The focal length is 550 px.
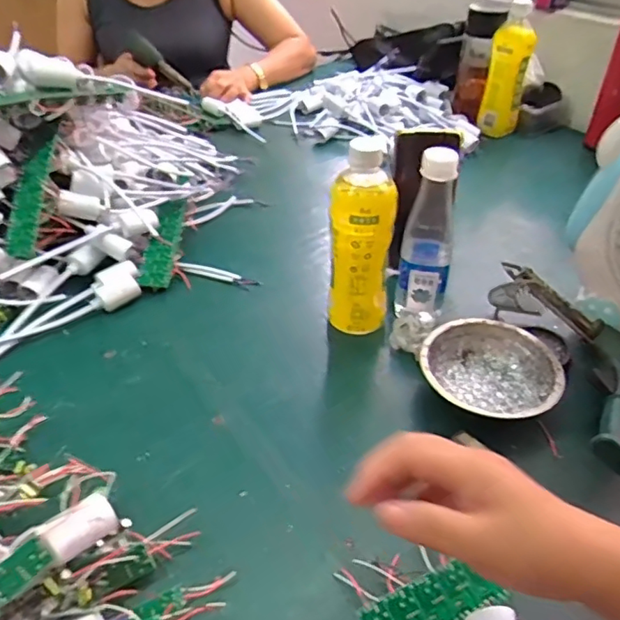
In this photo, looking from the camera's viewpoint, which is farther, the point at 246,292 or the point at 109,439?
the point at 246,292

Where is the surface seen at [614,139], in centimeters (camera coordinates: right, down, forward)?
(29.0, -16.2, 52.2)

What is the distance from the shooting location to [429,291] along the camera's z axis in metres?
0.589

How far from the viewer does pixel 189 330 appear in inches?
24.33

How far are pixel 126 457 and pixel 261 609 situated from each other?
0.184 metres

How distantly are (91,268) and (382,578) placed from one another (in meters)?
0.487

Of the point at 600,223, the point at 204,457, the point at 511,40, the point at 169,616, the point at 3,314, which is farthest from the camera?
the point at 511,40

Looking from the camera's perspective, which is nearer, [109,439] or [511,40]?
[109,439]

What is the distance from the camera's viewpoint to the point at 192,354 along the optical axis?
1.938 ft

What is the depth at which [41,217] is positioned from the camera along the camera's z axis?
0.636m

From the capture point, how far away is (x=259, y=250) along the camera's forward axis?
0.753 m

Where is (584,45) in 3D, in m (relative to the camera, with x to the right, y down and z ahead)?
(0.500, -0.482, 1.007)

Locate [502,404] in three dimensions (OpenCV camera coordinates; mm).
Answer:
(186, 91, 527)

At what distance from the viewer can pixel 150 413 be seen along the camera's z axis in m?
0.533

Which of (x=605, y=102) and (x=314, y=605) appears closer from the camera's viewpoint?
(x=314, y=605)

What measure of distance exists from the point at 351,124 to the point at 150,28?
54.6 centimetres

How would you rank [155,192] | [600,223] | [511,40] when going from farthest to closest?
1. [511,40]
2. [155,192]
3. [600,223]

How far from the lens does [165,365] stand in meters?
0.580

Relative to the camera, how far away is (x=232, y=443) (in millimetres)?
500

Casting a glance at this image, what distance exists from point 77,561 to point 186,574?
0.256 feet

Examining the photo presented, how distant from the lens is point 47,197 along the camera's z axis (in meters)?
0.628

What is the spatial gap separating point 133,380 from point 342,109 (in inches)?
27.53

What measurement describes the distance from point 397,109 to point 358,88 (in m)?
0.125
